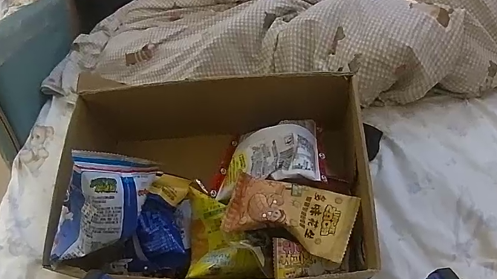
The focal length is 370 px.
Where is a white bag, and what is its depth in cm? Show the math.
Position in the image: (279, 152)
Edge pixels: (230, 164), (317, 148)
Size in the image = √((317 - 230)² + (164 - 148)²) = 88 px
True size ≈ 8.5 cm
Distance = focal length · true size / size in the image = 370 · 8.5 / 88 = 35.7 cm
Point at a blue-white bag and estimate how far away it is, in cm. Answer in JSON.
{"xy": [101, 209], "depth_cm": 27.6}
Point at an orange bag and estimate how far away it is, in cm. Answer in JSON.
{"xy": [291, 215], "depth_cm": 30.3}
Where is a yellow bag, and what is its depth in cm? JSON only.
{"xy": [219, 243], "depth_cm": 32.7}
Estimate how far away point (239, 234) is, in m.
0.314
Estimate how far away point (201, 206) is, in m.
0.337
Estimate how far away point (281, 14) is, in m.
0.630
